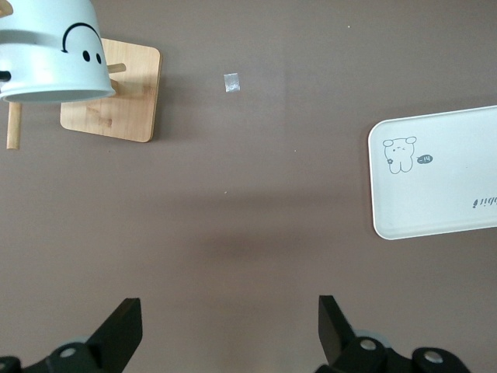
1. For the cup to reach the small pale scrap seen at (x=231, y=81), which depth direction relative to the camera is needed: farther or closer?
farther
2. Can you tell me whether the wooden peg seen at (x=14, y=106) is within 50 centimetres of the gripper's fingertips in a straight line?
yes
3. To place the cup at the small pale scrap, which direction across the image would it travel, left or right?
right
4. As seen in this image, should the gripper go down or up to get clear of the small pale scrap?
down
